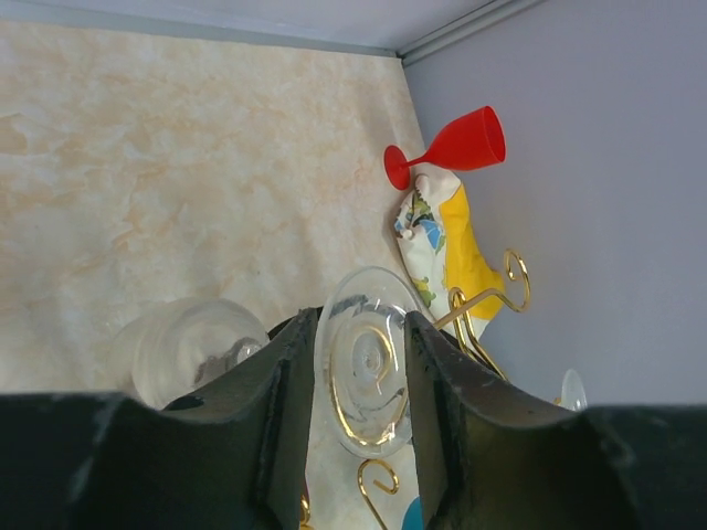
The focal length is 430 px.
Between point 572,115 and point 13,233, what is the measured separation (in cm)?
75.5

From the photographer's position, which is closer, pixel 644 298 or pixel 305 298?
pixel 305 298

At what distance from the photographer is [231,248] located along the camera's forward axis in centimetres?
42.9

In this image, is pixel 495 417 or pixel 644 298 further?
pixel 644 298

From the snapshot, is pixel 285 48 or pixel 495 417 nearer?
pixel 495 417

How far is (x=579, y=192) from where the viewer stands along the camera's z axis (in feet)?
2.428

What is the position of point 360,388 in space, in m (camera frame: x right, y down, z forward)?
(0.001, 0.043, 0.152)

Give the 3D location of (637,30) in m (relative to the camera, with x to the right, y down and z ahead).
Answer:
(0.410, -0.346, 0.627)

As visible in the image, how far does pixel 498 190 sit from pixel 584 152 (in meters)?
0.157

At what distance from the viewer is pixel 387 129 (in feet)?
2.290

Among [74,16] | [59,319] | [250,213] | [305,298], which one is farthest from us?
[305,298]

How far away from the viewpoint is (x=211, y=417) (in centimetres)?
6.1

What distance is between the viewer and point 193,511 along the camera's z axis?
0.170ft

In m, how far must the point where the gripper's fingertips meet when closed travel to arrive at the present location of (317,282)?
0.377

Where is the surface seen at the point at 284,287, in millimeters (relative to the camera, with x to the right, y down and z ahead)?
(-82, 24, 479)

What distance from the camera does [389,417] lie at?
0.158 meters

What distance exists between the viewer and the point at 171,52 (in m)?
0.405

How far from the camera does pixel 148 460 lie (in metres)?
0.041

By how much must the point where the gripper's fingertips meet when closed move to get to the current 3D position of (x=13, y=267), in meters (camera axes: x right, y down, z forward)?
(-0.233, -0.018, 0.138)

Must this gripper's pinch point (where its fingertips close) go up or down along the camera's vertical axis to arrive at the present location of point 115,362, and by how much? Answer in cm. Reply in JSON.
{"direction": "down", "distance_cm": 5.6}

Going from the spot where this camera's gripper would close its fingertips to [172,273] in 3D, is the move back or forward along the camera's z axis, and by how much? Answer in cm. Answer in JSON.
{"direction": "forward", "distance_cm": 22.7}

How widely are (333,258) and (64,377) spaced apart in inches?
12.48

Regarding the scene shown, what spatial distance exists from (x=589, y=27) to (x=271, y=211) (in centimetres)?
57.5

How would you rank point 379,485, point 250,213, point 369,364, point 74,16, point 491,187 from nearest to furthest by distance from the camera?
point 369,364 → point 74,16 → point 250,213 → point 379,485 → point 491,187

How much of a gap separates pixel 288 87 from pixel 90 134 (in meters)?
0.255

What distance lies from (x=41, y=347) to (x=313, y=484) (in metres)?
0.308

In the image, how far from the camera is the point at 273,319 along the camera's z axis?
1.511 feet
